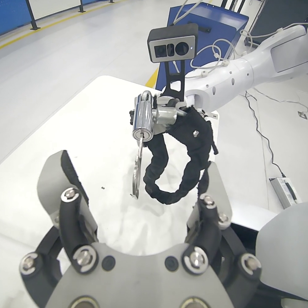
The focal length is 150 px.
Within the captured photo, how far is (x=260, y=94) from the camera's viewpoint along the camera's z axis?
84.27 inches

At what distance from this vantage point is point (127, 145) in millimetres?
487

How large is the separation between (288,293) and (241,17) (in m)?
1.55

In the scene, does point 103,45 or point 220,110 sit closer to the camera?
point 220,110

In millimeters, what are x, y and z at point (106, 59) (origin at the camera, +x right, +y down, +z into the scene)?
(-662, -1343, 2044)

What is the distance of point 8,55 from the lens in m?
1.80

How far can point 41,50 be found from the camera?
1.97m

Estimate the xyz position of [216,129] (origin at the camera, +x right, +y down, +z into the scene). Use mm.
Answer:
(249, -98, 607)

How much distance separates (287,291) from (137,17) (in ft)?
15.10

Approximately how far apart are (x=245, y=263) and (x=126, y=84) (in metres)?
0.76

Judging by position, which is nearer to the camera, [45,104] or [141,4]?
[45,104]

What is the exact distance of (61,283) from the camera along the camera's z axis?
0.05 metres

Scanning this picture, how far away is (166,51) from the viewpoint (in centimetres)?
20.8

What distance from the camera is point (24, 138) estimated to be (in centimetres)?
112.8

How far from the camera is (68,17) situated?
2898 mm

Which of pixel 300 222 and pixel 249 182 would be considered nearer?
pixel 300 222

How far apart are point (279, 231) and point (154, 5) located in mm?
5763

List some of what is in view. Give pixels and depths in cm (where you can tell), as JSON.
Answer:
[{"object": "key", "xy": [137, 169]}, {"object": "chrome lock", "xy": [142, 117], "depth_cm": 13.0}]
